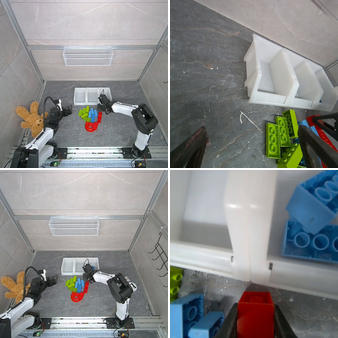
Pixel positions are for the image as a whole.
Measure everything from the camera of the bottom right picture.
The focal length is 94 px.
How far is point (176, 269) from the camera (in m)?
0.123
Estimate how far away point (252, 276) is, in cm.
7.6
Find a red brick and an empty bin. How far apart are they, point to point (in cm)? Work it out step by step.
Red brick: at (255, 316), depth ≈ 7.5 cm
Empty bin: at (185, 255), depth ≈ 8.3 cm
Offset across the image ≈ 7.7 cm
Depth offset = 8.3 − 7.5 = 0.8 cm
Total distance = √(offset across the image² + depth offset²) = √(7.7² + 0.8²) = 7.7 cm
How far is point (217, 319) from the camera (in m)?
0.104
